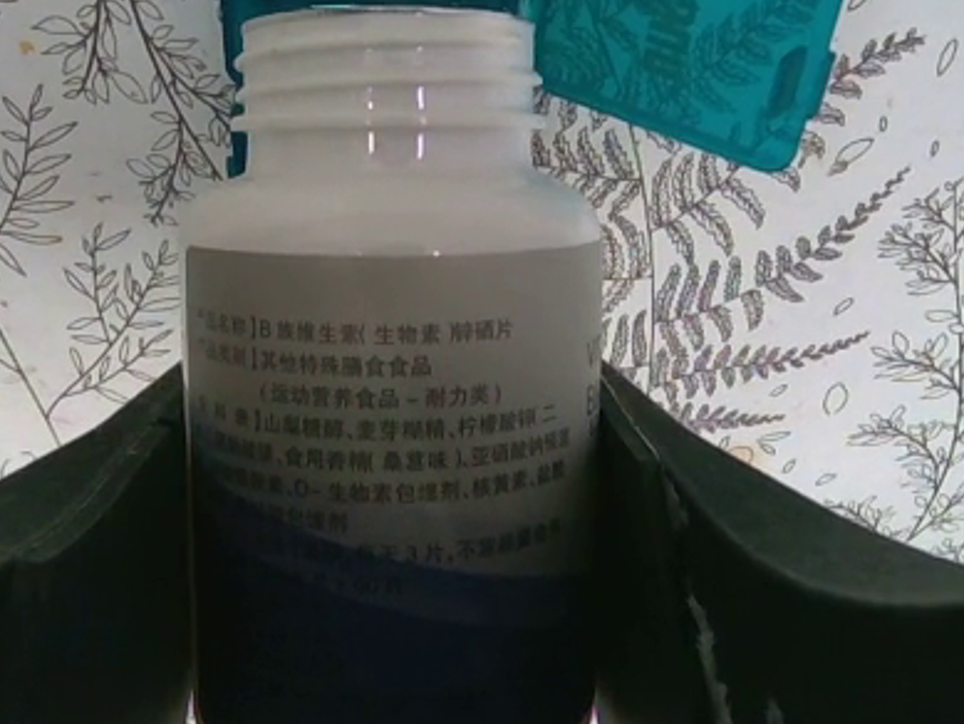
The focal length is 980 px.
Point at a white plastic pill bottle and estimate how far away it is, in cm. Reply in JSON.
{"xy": [395, 281], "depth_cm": 9.7}
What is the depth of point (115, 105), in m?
0.158
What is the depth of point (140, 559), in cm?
9.7
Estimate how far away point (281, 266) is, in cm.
9.9
